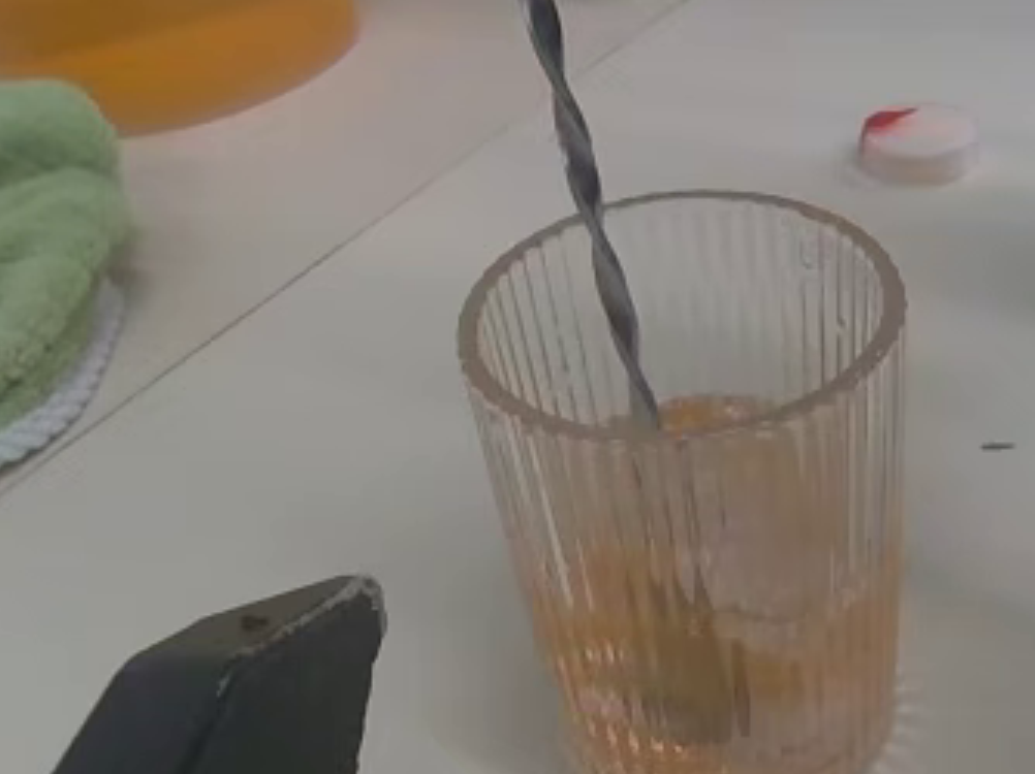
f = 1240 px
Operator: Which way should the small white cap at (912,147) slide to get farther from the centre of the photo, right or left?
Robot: right
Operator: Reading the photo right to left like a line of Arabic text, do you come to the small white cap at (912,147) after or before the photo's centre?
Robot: before
